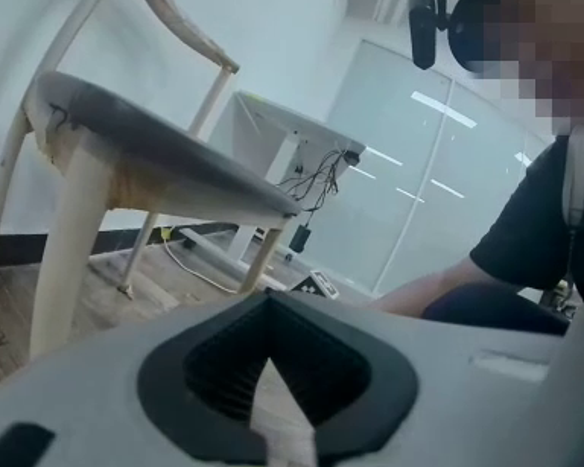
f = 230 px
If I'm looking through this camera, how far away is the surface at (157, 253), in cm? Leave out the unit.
84
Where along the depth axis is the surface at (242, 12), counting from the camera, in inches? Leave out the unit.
22
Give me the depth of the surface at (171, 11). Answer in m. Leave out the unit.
0.29
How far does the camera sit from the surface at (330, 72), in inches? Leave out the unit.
77
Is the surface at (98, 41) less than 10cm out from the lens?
No.
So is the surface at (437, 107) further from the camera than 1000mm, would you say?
Yes.
